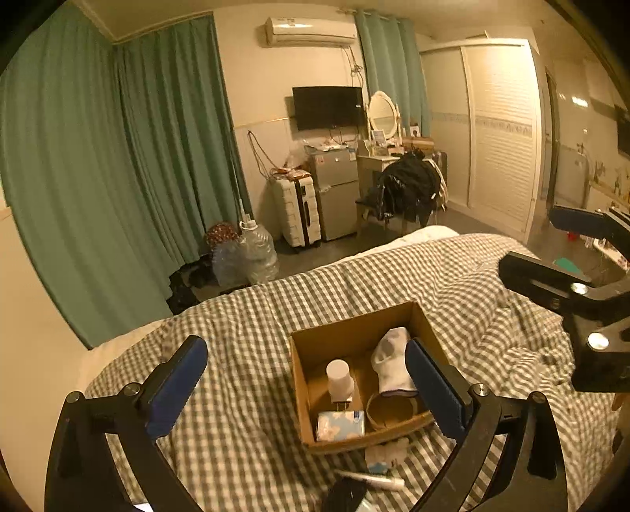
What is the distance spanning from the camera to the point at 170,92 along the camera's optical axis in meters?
1.44

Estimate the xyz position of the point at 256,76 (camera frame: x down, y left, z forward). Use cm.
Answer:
(-170.6, 43.0, 161.6)

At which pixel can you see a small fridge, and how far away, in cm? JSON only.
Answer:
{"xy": [337, 193], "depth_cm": 199.2}

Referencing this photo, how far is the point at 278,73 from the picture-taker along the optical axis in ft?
5.42

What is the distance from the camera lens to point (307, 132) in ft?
6.59

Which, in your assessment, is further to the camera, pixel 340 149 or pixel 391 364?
pixel 340 149

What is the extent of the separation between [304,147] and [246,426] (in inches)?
81.12

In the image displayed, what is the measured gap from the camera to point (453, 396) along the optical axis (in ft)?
0.21

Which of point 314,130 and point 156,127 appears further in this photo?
point 314,130

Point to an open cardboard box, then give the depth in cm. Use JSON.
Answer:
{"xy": [347, 339], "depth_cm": 40.0}

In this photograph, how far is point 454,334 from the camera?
0.39 m

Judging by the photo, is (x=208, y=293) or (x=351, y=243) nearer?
(x=208, y=293)

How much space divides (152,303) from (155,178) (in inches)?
45.32

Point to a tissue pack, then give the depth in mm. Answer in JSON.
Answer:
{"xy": [341, 425], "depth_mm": 313}

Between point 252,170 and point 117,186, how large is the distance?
1.20 metres

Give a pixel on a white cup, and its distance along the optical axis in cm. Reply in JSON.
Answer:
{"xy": [340, 376], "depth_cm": 31.0}

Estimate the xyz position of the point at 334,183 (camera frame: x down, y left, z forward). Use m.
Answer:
(-0.720, -0.244, 1.942)

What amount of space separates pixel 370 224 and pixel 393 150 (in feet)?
2.65

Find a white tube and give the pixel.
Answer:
(374, 479)

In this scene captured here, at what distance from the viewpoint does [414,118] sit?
221.4cm

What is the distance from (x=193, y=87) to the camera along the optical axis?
1512 millimetres

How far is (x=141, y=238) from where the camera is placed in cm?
149.1

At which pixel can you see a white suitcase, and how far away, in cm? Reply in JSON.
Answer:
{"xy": [297, 209], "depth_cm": 190.2}
